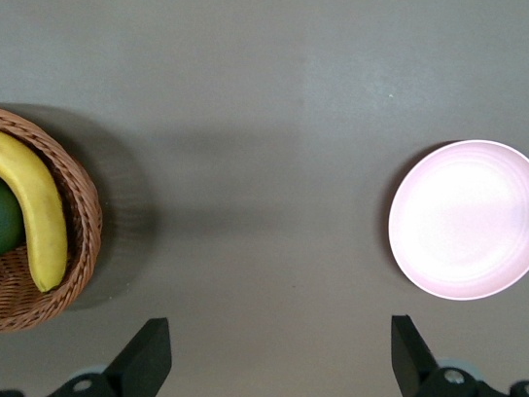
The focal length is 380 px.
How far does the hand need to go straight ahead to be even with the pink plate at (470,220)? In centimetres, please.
30.0 cm
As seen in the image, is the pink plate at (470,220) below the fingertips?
No
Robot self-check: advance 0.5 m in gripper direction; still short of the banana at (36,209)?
No
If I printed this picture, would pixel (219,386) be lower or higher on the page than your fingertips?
Lower
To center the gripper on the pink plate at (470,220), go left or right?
Right
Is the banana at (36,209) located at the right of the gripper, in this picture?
No
